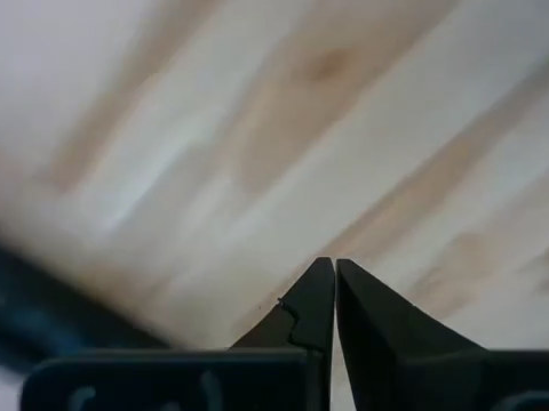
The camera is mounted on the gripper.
### Compute the depth of point 78,111 in camera coordinates.
1. 3 inches
2. 7 inches
2. 7 inches

### between point 259,49 and point 44,306 which is further from camera
1. point 44,306
2. point 259,49
1. point 44,306

### State how much farther from the camera point 440,262 is than point 345,309.
1. 8 inches
2. 4 inches
3. 14 inches
2. 4 inches

### From the camera, how far is point 109,95?
1. 6 inches
2. 9 inches
3. 13 inches
4. 5 inches
1. 6 inches

### Along the viewing direction, how far away is point 169,105?
1. 7 inches
2. 3 inches
1. 7 inches

